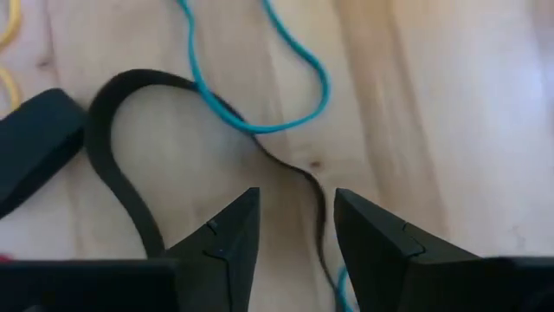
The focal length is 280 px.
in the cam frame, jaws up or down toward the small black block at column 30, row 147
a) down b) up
b
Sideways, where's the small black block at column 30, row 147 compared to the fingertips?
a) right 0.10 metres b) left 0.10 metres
b
